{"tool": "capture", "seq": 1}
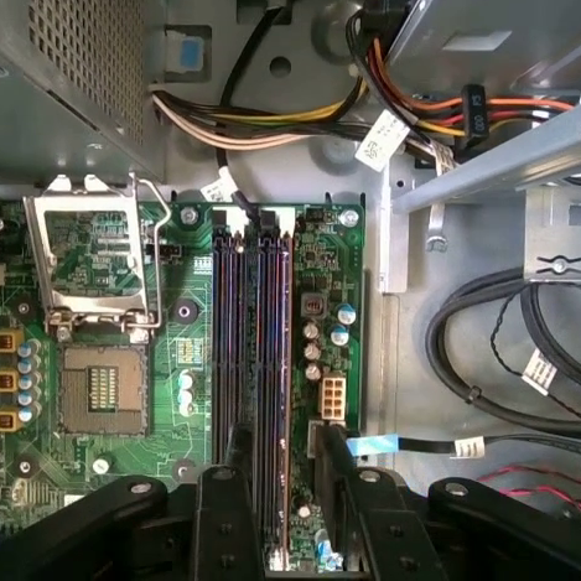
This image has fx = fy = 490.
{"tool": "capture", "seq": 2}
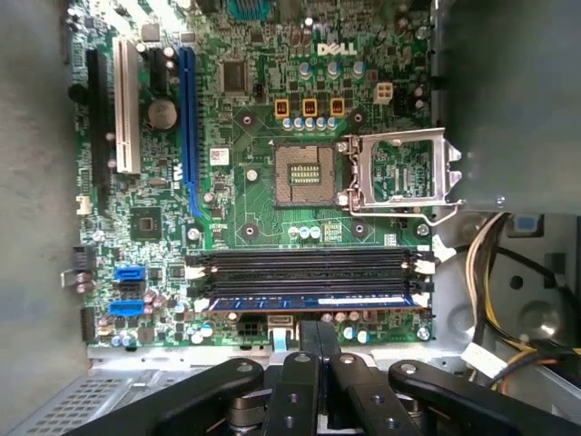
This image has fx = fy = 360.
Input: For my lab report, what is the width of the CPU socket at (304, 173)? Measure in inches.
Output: Approx. 1.6 inches.
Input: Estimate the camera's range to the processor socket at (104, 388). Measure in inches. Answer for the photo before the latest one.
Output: Approx. 8.9 inches.
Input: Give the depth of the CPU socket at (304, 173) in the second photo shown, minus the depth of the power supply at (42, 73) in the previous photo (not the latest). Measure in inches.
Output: 5.6 inches.
